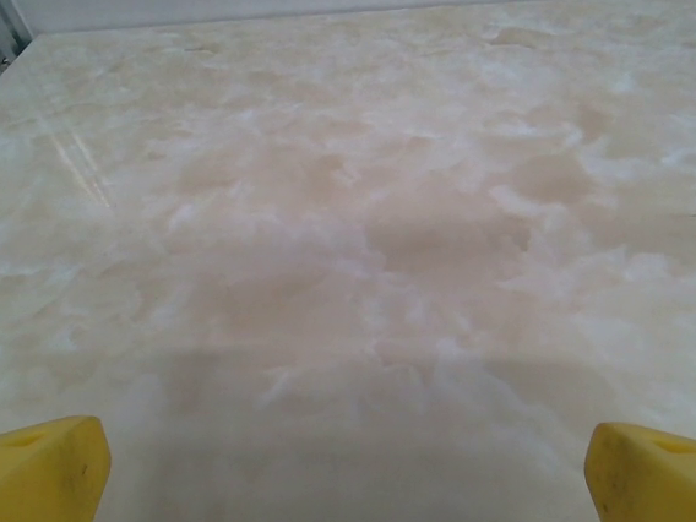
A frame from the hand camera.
Input: Of pixel (452, 325) and pixel (192, 56), which sits deeper in the scene?
Output: Pixel (192, 56), by depth.
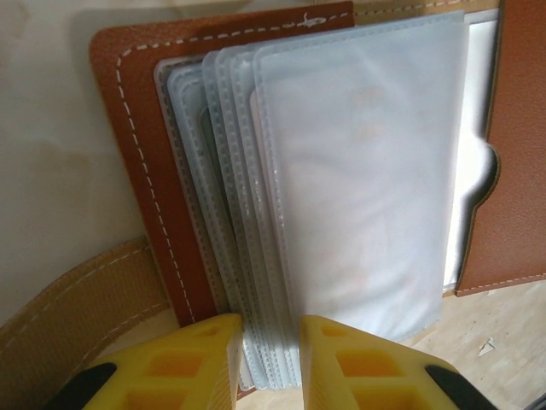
Input: Of pixel (287, 207) and pixel (457, 236), which sits deeper in the scene?
Output: Pixel (457, 236), by depth.
